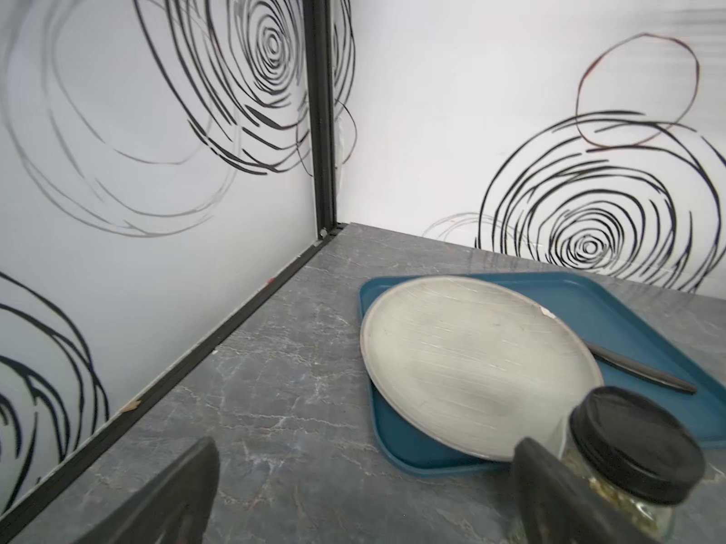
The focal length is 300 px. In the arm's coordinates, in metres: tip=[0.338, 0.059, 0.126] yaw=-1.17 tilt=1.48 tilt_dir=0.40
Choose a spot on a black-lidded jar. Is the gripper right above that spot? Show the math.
Black-lidded jar: pixel (631, 450)
Where the gripper would land: below the picture
Error right in the picture ≈ 0.104 m
Error up in the picture ≈ 0.012 m
Picture right, in the arm's axes = (cos(yaw), sin(yaw)) = (cos(-1.17), sin(-1.17)) = (0.390, -0.921)
Picture up, in the arm's axes = (-sin(yaw), cos(yaw)) = (0.921, 0.390)
Move = error right × picture right + error up × picture up = 0.104 × (0.390, -0.921) + 0.012 × (0.921, 0.390) = (0.052, -0.091) m
Goal = tip + move = (0.338, 0.059) + (0.052, -0.091) = (0.390, -0.032) m
Distance to move = √(0.052² + (-0.091)²) = 0.105 m
Lined up (within 0.02 m)? 0.105 ≥ 0.02, so no
